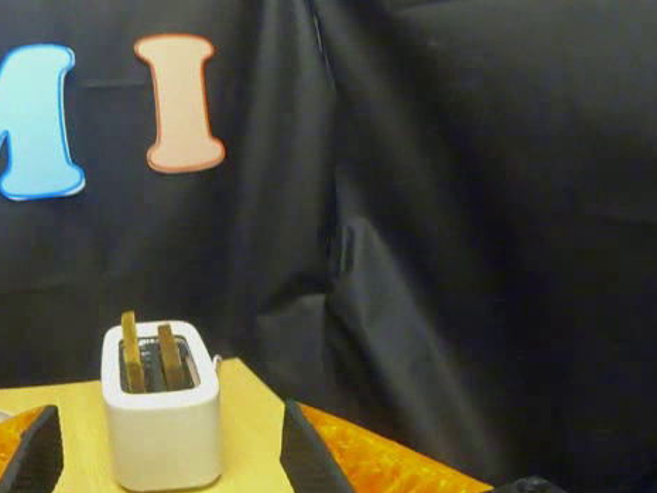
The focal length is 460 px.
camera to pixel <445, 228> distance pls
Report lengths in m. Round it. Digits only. 0.83
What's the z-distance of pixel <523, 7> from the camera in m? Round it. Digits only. 0.62
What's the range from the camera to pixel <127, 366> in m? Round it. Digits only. 0.39
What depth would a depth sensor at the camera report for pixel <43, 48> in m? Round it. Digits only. 0.60
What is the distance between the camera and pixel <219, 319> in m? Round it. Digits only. 0.88
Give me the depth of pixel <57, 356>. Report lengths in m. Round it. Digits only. 0.69
